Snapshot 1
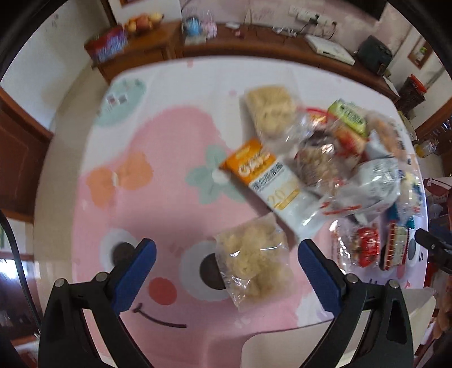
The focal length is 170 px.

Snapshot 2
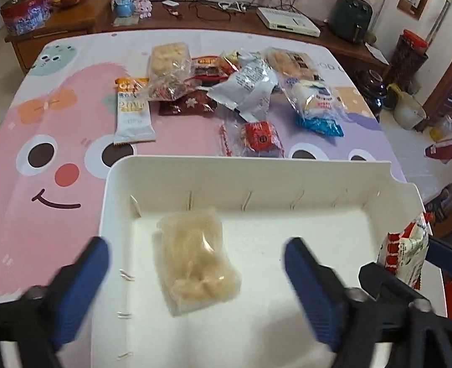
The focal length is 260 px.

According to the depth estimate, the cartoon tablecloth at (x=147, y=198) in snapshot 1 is 18.8 cm from the camera.
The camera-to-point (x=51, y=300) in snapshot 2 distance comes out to 6.2 cm.
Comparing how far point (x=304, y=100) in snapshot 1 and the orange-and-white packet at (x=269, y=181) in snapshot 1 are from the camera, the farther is point (x=304, y=100) in snapshot 1.
